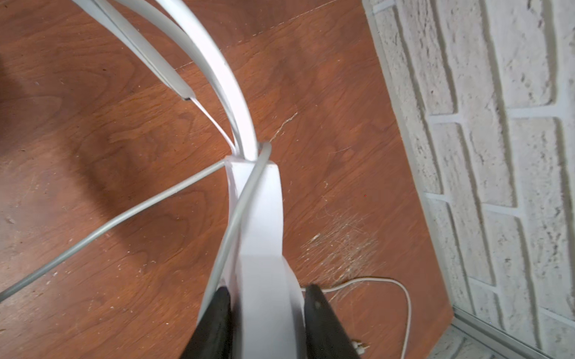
Order point column 338, row 303 and point column 239, row 95 by distance to the camera: which is closest?
=> point column 239, row 95
What distance is point column 462, row 128 from the camera at (cm)?
=> about 37.2 centimetres
Is point column 452, row 146 out past 20 centimetres from the camera? (Y/N)
=> Y
Point column 73, row 90 or point column 491, row 29: which one is farther away from the camera?
=> point column 491, row 29
How far is point column 452, row 146 away from point column 239, row 95 (cm)?
=> about 41.0 centimetres
Distance of point column 307, row 140 from the lens (cm)?
=> about 31.6 centimetres
